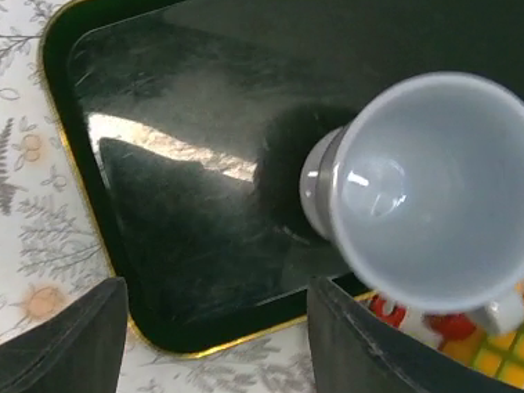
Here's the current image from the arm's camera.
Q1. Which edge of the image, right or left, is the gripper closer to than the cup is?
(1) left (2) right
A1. 1

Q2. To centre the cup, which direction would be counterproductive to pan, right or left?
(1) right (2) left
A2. 2

